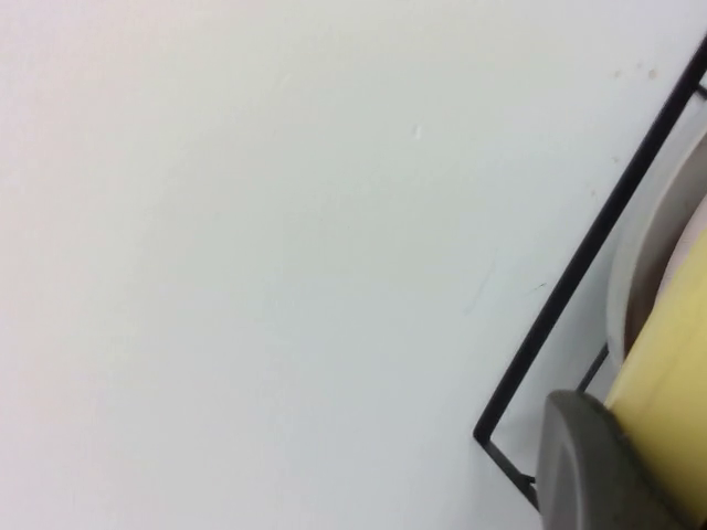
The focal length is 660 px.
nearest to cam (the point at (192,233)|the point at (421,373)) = point at (192,233)
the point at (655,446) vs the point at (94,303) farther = point at (94,303)
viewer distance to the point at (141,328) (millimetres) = 310
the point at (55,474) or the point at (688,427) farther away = point at (55,474)
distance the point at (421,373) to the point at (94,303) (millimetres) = 177
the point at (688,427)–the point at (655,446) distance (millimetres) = 5
